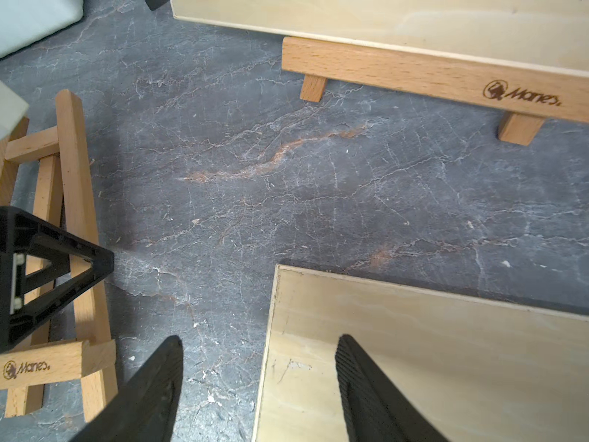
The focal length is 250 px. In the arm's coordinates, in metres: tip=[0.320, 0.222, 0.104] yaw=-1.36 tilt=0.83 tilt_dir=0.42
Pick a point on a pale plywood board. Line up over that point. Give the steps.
Pale plywood board: at (506, 372)
Spot straight below the gripper: (289, 334)
Gap right in the image ≈ 0.129 m
Gap up in the image ≈ -0.015 m
Image right, in the arm's axes = (cos(yaw), sin(yaw)) = (cos(-1.36), sin(-1.36)) = (0.209, -0.978)
Image up, in the arm's axes = (-sin(yaw), cos(yaw)) = (0.978, 0.209)
Move = gap right * image right + gap up * image up = 0.129 * (0.209, -0.978) + (-0.015) * (0.978, 0.209) = (0.012, -0.129) m
Target = tip + move = (0.320, 0.222) + (0.012, -0.129) = (0.332, 0.093) m
Length of the move = sqrt(0.012^2 + (-0.129)^2) = 0.130 m
Already lined up (within 0.02 m)? 0.130 >= 0.02, so no
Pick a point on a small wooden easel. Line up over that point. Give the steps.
Small wooden easel: at (40, 362)
Spot straight below the gripper: (289, 334)
Gap right in the image ≈ -0.163 m
Gap up in the image ≈ -0.018 m
Image right, in the arm's axes = (cos(yaw), sin(yaw)) = (cos(-1.36), sin(-1.36)) = (0.209, -0.978)
Image up, in the arm's axes = (-sin(yaw), cos(yaw)) = (0.978, 0.209)
Move = gap right * image right + gap up * image up = -0.163 * (0.209, -0.978) + (-0.018) * (0.978, 0.209) = (-0.052, 0.156) m
Target = tip + move = (0.320, 0.222) + (-0.052, 0.156) = (0.268, 0.378) m
Length of the move = sqrt((-0.052)^2 + 0.156^2) = 0.164 m
Already lined up (within 0.02 m)? 0.164 >= 0.02, so no
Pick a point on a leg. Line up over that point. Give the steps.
Leg: at (518, 127)
Spot straight below the gripper: (289, 334)
Gap right in the image ≈ 0.173 m
Gap up in the image ≈ 0.136 m
Image right, in the arm's axes = (cos(yaw), sin(yaw)) = (cos(-1.36), sin(-1.36)) = (0.209, -0.978)
Image up, in the arm's axes = (-sin(yaw), cos(yaw)) = (0.978, 0.209)
Move = gap right * image right + gap up * image up = 0.173 * (0.209, -0.978) + 0.136 * (0.978, 0.209) = (0.169, -0.141) m
Target = tip + move = (0.320, 0.222) + (0.169, -0.141) = (0.489, 0.081) m
Length of the move = sqrt(0.169^2 + (-0.141)^2) = 0.220 m
Already lined up (within 0.02 m)? 0.220 >= 0.02, so no
